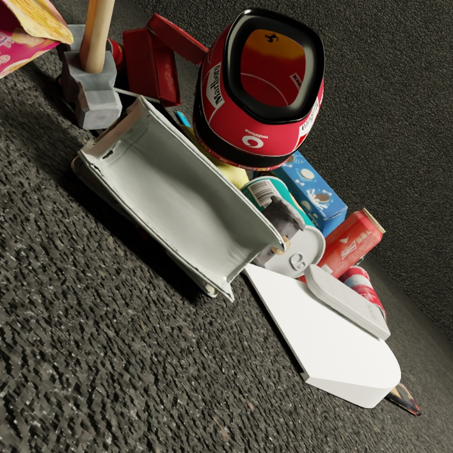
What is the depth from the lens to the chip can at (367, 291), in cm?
123.3
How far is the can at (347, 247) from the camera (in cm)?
100.0
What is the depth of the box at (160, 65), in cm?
104.8
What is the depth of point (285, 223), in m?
0.877
